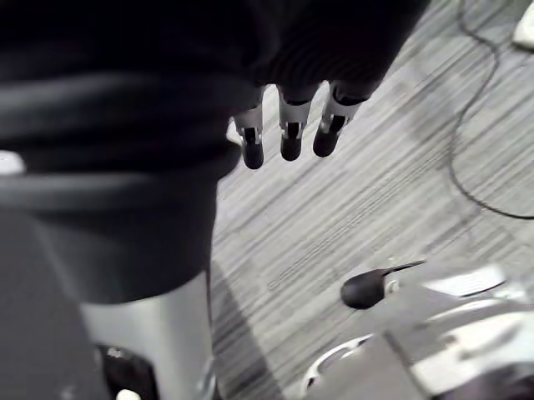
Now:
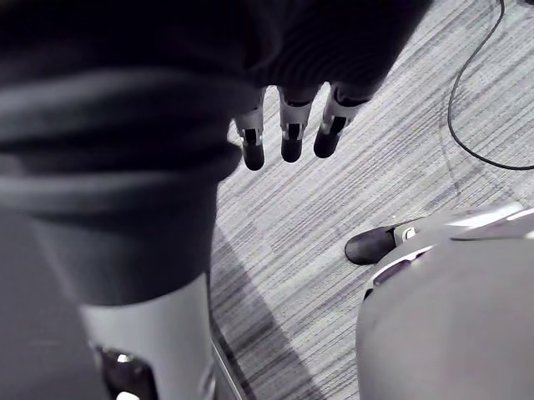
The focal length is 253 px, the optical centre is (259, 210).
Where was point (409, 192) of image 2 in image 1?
[406, 234]
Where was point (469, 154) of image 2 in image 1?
[466, 198]
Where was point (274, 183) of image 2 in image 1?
[273, 220]
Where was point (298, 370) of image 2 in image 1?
out of view
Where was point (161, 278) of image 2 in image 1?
on the gripper
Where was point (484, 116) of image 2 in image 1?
[480, 160]
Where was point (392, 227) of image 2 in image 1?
[388, 272]
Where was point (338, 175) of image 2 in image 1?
[336, 214]
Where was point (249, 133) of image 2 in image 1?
on the gripper
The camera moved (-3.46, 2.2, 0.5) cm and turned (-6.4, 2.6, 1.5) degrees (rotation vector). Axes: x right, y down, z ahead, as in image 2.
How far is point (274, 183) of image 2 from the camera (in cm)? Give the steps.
Match in image 1: (273, 220)
Lens distortion: small
Without the rotation = (273, 220) rotated by (6.4, -2.6, -1.5) degrees = (261, 191)
Shift in x = 261 − 274 = -13 px
Pixels from centre = 261 − 259 = 2 px
Depth = (focal length × move right − pixels from centre × move ahead) / shift = (253 × (-3.46) − 2 × 0.5) / (-13) = (-875.38 − 1) / (-13) = -876.38 / (-13) = 67.4 cm
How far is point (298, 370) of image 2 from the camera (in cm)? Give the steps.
Match in image 1: out of view, so can't triangulate
Estimated depth ≈ 57.0 cm
